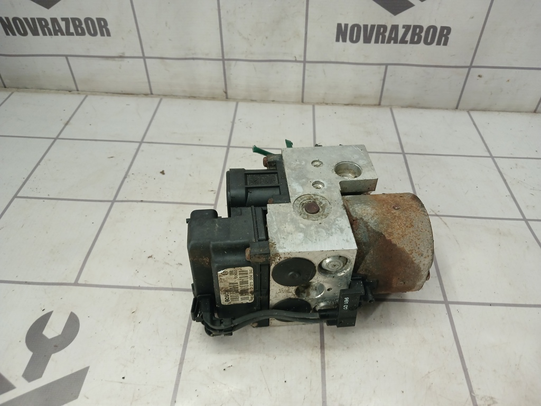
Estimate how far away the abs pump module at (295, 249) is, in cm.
32.9
